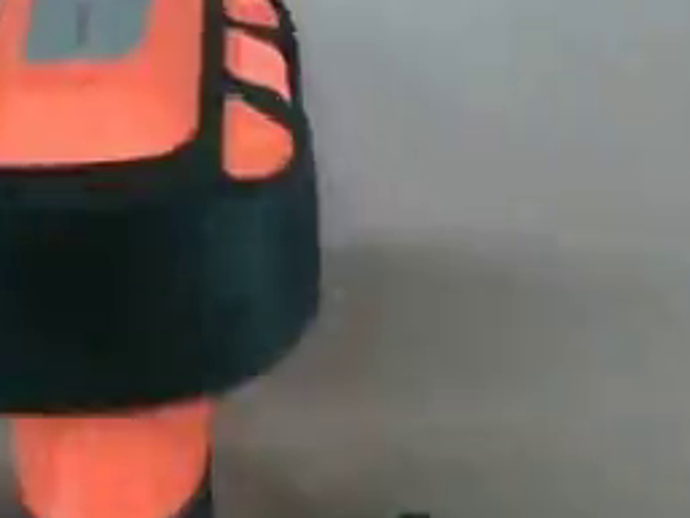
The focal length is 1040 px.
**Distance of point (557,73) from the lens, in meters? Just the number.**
0.228

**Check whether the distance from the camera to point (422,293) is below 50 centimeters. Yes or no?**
Yes.

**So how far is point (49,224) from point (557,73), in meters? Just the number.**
0.134

